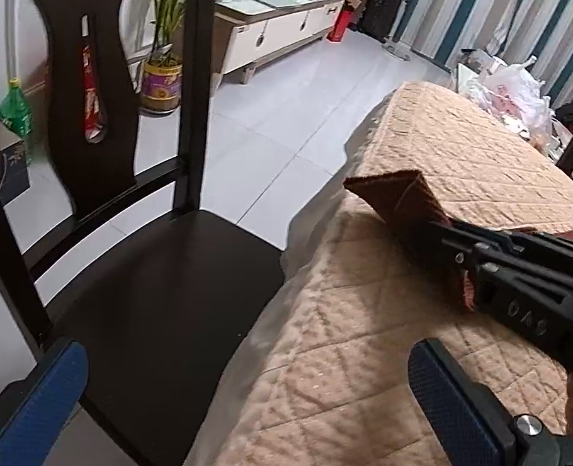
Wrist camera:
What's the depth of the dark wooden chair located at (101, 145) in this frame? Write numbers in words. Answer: four hundred eleven millimetres
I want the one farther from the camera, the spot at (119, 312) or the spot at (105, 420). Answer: the spot at (119, 312)
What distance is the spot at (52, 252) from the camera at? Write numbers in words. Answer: three hundred ninety-two millimetres
